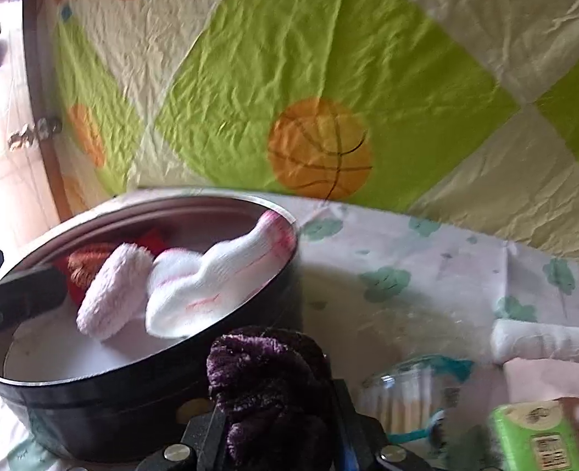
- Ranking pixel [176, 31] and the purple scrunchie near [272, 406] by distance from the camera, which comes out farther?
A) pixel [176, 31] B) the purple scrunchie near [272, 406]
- A)
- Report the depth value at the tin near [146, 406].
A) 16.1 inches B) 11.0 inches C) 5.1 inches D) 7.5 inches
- C)
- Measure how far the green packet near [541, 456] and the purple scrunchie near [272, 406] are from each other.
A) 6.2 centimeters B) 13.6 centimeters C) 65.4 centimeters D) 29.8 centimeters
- B)
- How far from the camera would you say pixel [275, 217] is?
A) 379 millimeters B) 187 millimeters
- B)
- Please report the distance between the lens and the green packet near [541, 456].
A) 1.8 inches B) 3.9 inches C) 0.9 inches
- B)
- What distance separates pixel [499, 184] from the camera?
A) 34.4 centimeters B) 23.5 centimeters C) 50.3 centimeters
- A)
